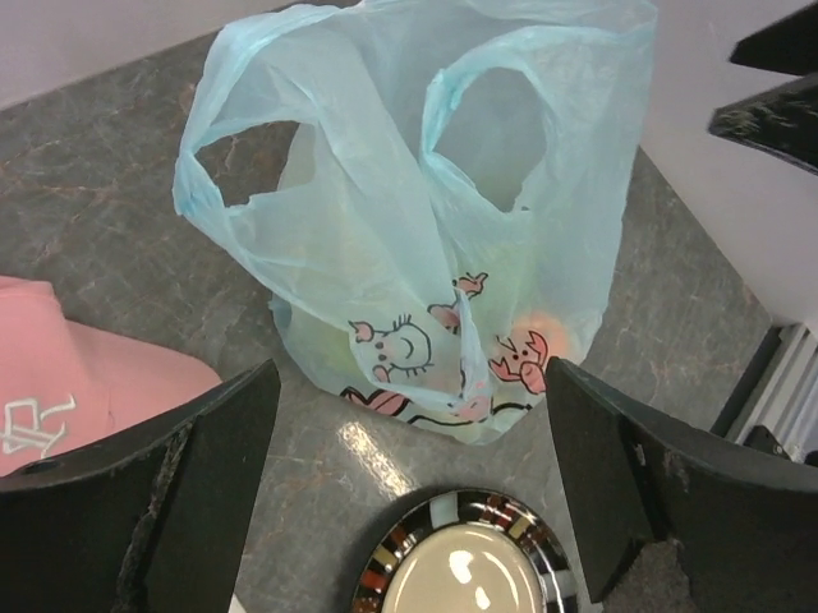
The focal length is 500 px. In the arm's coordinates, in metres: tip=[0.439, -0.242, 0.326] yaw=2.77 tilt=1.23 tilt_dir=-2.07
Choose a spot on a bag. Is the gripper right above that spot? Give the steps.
Bag: pixel (432, 245)
Where the gripper would land: (287, 440)
Gap right in the picture ≈ 0.068 m
Gap up in the picture ≈ 0.119 m
Picture right, in the arm's axes = (cos(yaw), sin(yaw)) = (cos(2.77), sin(2.77)) = (-0.932, 0.363)
Picture up, in the arm's axes = (-sin(yaw), cos(yaw)) = (-0.363, -0.932)
Move = gap right × picture right + gap up × picture up = 0.068 × (-0.932, 0.363) + 0.119 × (-0.363, -0.932) = (-0.107, -0.086) m
Target = tip + move = (0.439, -0.242) + (-0.107, -0.086) = (0.332, -0.328) m
Distance to move = √((-0.107)² + (-0.086)²) = 0.137 m
Lined up (within 0.02 m)? 0.137 ≥ 0.02, so no
